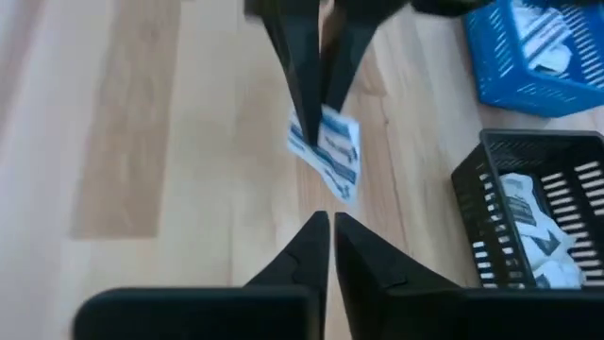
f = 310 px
The depth of the strip near (326, 152) is 14 cm.
Comparing the point at (568, 160) and the point at (243, 249), the smaller distance from the camera belongs to the point at (243, 249).
Seen from the camera, the point at (407, 25) lies at a depth of 30 cm.
The distance from the strip near (326, 152) to the point at (243, 249) is 9 cm.
